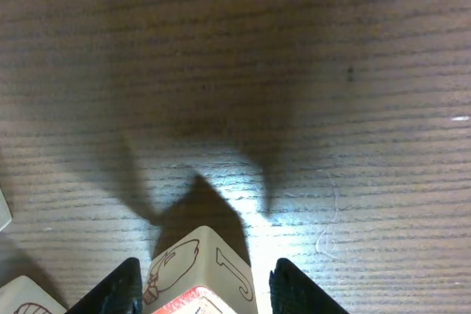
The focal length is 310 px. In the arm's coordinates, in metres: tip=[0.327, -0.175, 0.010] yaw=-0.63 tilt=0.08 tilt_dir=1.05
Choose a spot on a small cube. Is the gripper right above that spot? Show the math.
Small cube: at (197, 262)
Where the gripper would land: (201, 276)
Error right in the picture ≈ -0.001 m
Error up in the picture ≈ 0.006 m
Picture right, in the arm's axes = (cos(yaw), sin(yaw)) = (cos(-0.63), sin(-0.63)) = (0.808, -0.589)
Picture up, in the arm's axes = (-sin(yaw), cos(yaw)) = (0.589, 0.808)
Move = error right × picture right + error up × picture up = -0.001 × (0.808, -0.589) + 0.006 × (0.589, 0.808) = (0.003, 0.005) m
Target = tip + move = (0.327, -0.175) + (0.003, 0.005) = (0.330, -0.170) m
Length of the move = √(0.003² + 0.005²) = 0.006 m
Lined up (within 0.02 m)? 0.006 < 0.02, so yes
